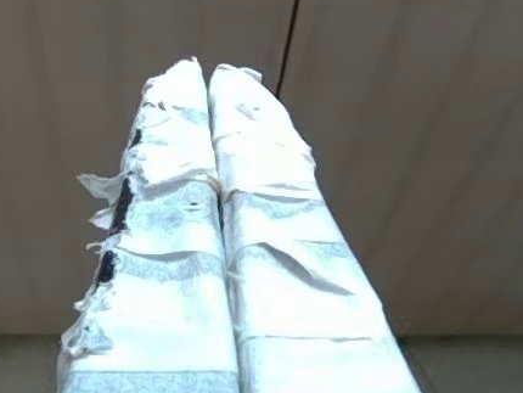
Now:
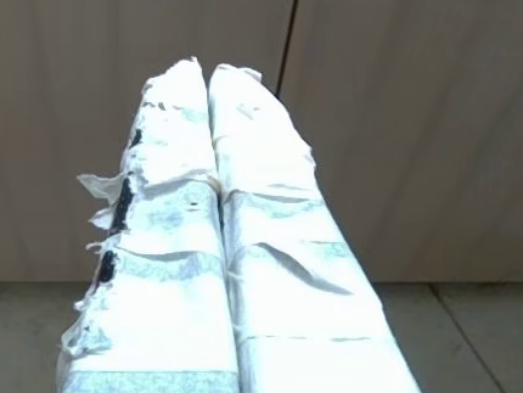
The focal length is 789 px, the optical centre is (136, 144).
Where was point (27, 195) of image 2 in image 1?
[45, 269]
